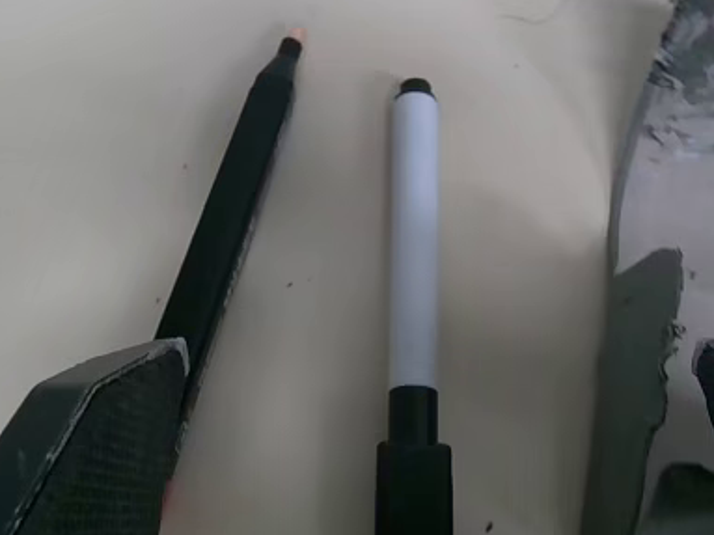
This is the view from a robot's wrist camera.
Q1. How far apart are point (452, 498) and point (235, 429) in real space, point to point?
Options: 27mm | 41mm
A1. 41mm

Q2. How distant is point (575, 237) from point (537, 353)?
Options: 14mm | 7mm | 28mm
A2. 28mm

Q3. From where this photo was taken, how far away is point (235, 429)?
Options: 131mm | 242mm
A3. 131mm

